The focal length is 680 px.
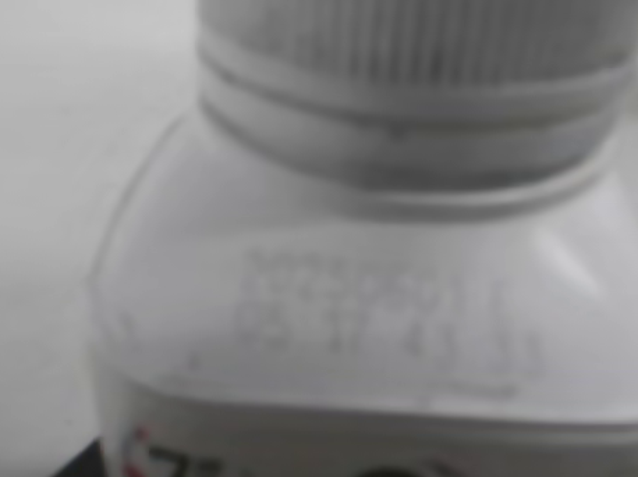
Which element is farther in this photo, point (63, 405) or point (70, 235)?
point (70, 235)

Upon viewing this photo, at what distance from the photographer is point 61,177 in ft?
0.810

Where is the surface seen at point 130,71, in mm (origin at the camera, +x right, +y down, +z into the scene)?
(-91, -80, 331)

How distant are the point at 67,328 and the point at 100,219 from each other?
54 mm

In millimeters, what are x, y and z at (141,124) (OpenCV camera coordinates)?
(-74, -48, 287)

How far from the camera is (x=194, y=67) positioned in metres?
0.340

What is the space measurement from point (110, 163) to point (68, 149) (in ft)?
0.067

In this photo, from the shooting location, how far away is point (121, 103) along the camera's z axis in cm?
30.1

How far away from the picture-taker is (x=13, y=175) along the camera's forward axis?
247 millimetres

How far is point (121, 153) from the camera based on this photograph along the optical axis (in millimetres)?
264

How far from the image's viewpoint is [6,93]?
11.99 inches

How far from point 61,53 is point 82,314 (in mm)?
206

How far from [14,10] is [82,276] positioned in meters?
0.262

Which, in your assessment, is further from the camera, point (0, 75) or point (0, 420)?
point (0, 75)

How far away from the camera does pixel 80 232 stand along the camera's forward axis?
0.717ft

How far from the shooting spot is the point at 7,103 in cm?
29.7
